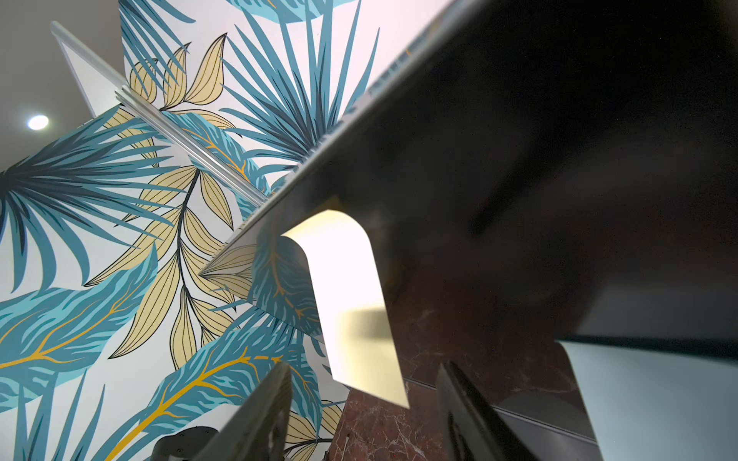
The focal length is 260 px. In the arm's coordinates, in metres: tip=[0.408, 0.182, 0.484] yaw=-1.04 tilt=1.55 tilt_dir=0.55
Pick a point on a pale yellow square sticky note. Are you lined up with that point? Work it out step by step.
Pale yellow square sticky note: pixel (347, 279)
Spot straight below the gripper: (380, 384)
Error right in the image ≈ 0.008 m, ignoring height (the point only appears left of the landing spot because of the viewpoint)
Error up in the image ≈ 0.026 m
Image right, in the arm's axes = (cos(yaw), sin(yaw)) = (cos(-1.04), sin(-1.04)) = (0.506, -0.862)
Image up, in the arm's axes = (-sin(yaw), cos(yaw)) = (0.862, 0.506)
Move = error right × image right + error up × image up = 0.008 × (0.506, -0.862) + 0.026 × (0.862, 0.506) = (0.026, 0.006) m
Target = tip + move = (0.408, 0.182) + (0.026, 0.006) = (0.434, 0.188) m
Length of the move = √(0.026² + 0.006²) = 0.027 m
Lined up (within 0.02 m)? 0.027 ≥ 0.02, so no
